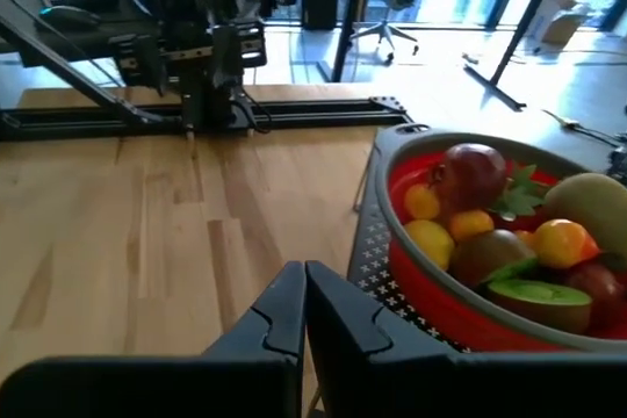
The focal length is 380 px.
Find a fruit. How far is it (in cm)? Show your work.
Position in the image: (498, 251)
Edge pixels: (478, 234), (496, 270)
Size in the image = √((496 − 478)² + (270 − 234)²) = 40 px
Physical size ≈ 2.7 cm
Distance from the camera = focal length × physical size / size in the image = 380 × 2.7 / 40 = 25.6 cm
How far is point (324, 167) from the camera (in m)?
0.631
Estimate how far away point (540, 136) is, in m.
2.494
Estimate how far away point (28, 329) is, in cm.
38.2
